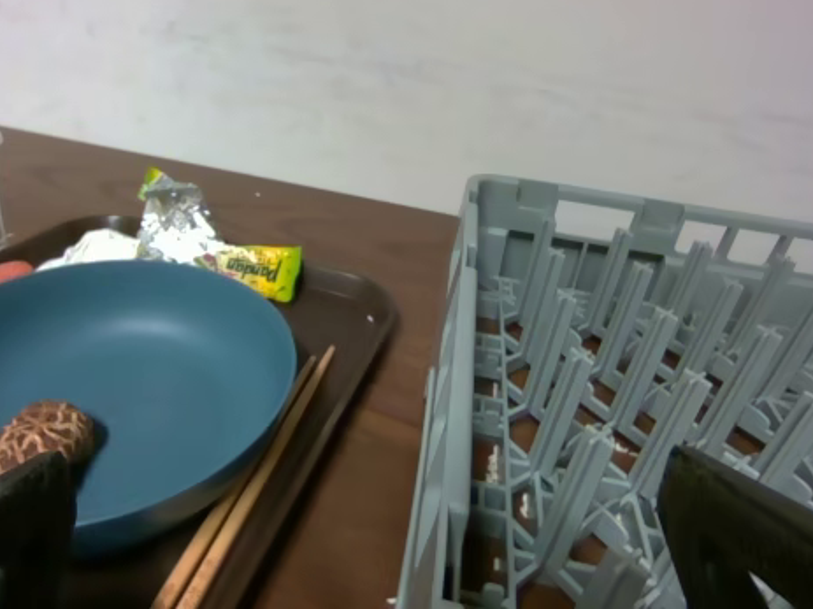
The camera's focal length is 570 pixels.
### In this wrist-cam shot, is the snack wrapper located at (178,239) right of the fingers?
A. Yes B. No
B.

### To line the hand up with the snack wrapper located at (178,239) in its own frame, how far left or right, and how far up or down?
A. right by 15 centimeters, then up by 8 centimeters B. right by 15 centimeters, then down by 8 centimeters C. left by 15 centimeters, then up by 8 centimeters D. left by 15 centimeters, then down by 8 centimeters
D.

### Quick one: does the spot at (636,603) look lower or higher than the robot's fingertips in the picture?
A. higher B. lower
B.

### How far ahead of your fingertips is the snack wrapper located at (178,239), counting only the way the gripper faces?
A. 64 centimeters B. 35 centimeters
B.

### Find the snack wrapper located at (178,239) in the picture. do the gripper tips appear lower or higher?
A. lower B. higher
A.

